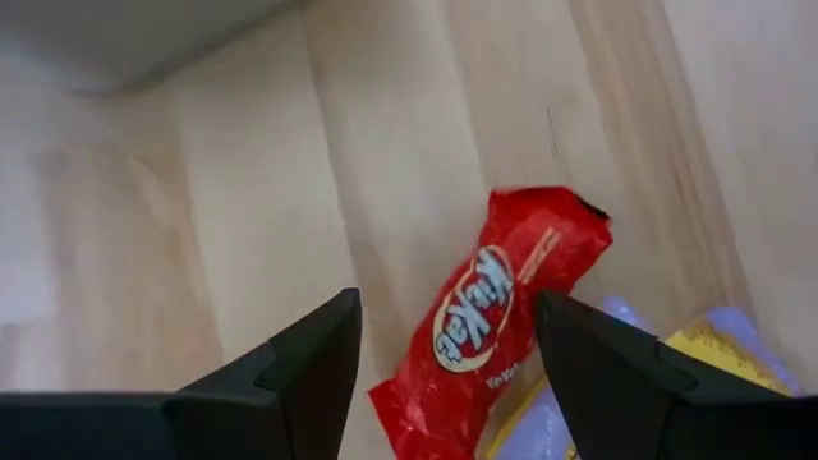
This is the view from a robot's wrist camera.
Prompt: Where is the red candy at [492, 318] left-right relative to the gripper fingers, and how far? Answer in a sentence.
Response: In the left-right direction, the red candy at [492, 318] is displaced from the claw by 1.1 centimeters right.

